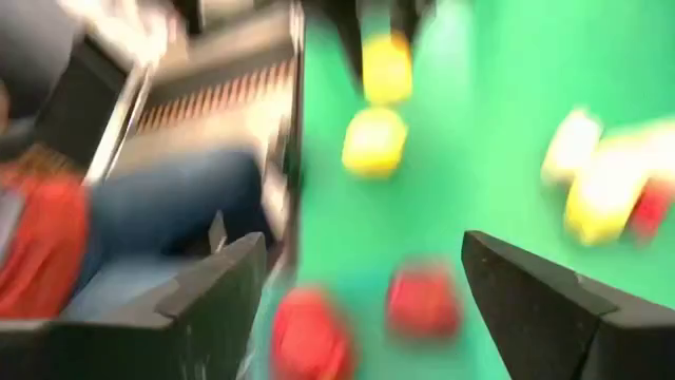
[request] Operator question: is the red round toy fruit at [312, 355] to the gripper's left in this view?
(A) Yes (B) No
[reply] (A) Yes
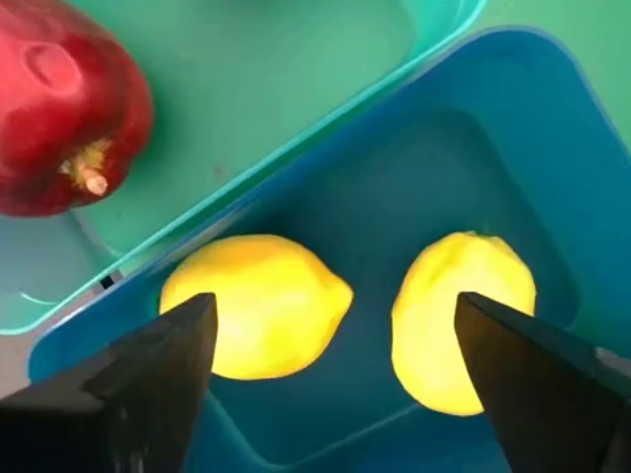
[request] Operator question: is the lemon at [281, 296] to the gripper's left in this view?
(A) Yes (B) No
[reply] (A) Yes
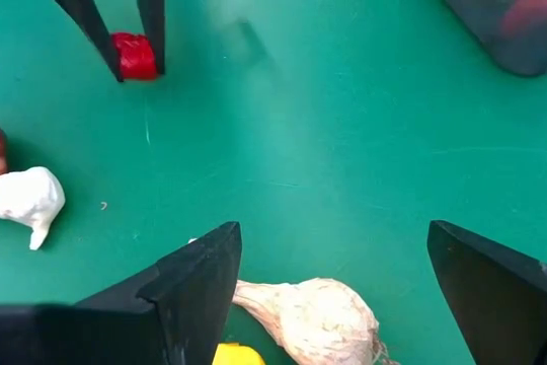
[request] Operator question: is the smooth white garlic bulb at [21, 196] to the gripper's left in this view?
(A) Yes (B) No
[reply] (A) Yes
